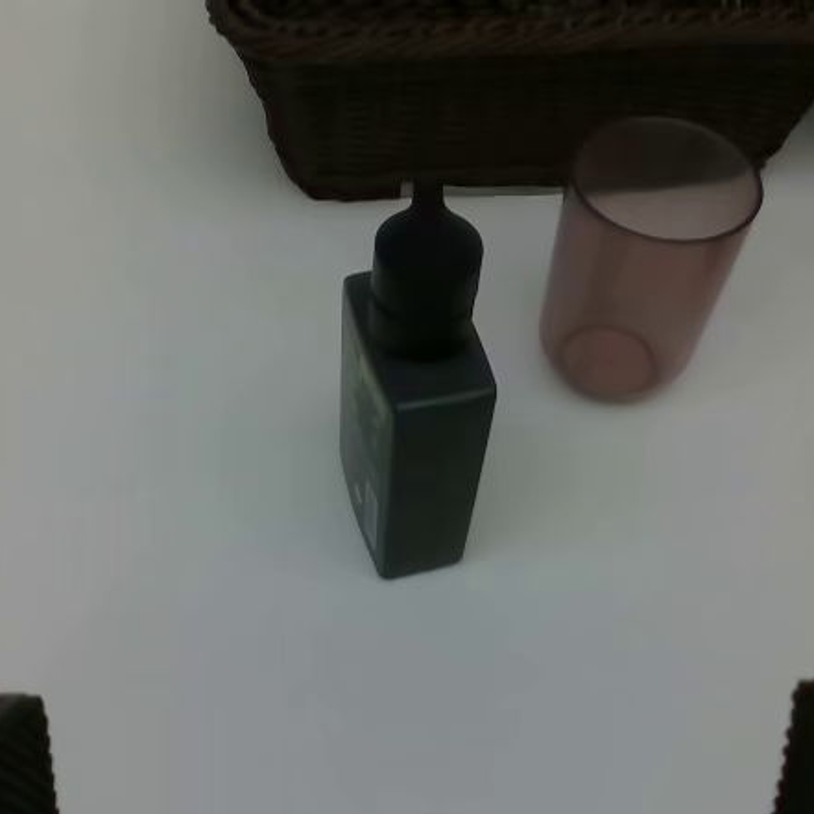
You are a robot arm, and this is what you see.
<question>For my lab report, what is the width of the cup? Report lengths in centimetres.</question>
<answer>6.5 centimetres</answer>
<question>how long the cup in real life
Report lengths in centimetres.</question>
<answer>11.2 centimetres</answer>
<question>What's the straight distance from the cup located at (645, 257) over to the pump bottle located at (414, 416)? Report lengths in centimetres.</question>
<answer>11.3 centimetres</answer>
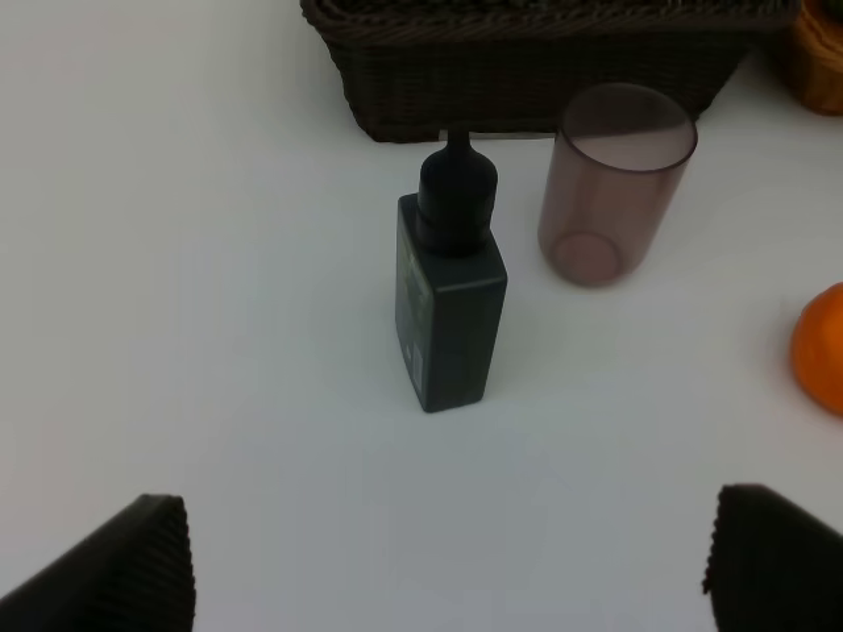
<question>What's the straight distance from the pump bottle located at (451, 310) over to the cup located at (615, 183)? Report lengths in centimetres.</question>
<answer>11.2 centimetres</answer>
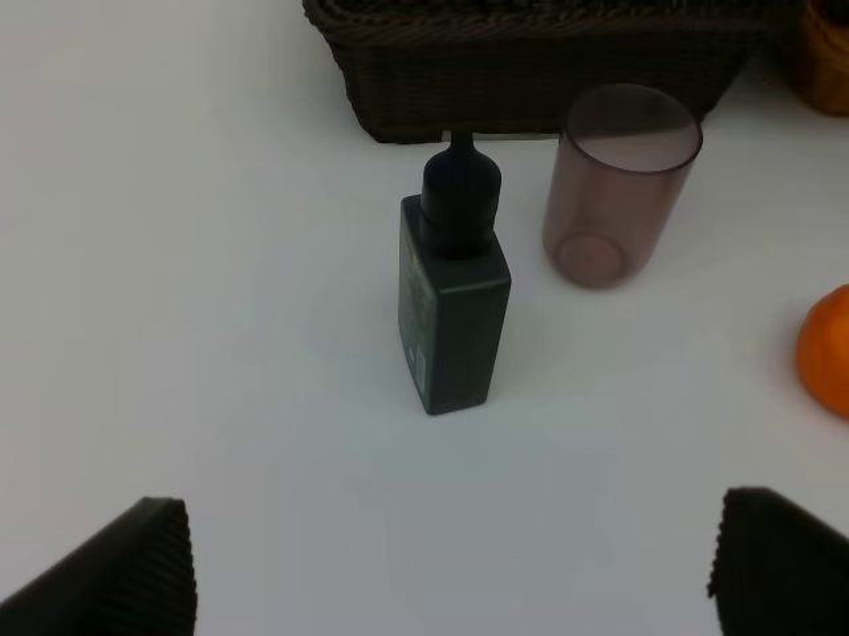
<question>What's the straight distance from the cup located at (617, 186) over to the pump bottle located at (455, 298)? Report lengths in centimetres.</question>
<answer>11.2 centimetres</answer>
